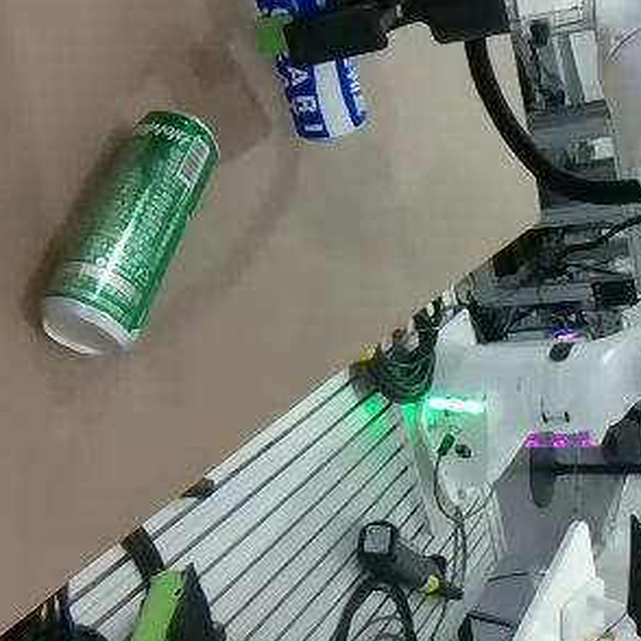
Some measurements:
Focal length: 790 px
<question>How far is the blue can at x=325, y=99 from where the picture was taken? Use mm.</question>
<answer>It's 530 mm away.</answer>
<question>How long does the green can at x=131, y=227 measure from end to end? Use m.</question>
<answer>around 0.140 m</answer>
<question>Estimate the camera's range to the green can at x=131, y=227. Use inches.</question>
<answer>Estimated at 15.1 in.</answer>
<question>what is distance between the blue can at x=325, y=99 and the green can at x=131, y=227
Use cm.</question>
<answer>They're about 20.0 cm apart.</answer>
